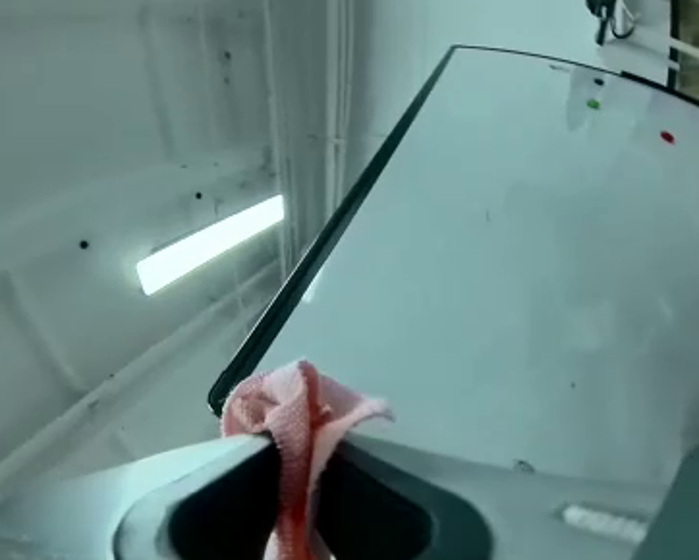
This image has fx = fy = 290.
Pixel (x=55, y=263) and the cloth at pixel (x=302, y=458) differ in depth, and the closer of them is the cloth at pixel (x=302, y=458).
Pixel (x=464, y=33) lies at roughly 6.4 feet from the camera.
Between pixel (x=132, y=286) and pixel (x=369, y=157), the one that lies farther from the camera is pixel (x=369, y=157).
For pixel (x=392, y=109) versus pixel (x=41, y=437), closer to the camera is pixel (x=41, y=437).
Seen from the camera, pixel (x=31, y=215) lies at a depth of 3.5 feet.
The estimated distance from pixel (x=464, y=33) to the cloth at pixel (x=302, y=458) is 9.6 feet.
distance from pixel (x=132, y=286) to pixel (x=369, y=157) is roughly 8.2 feet
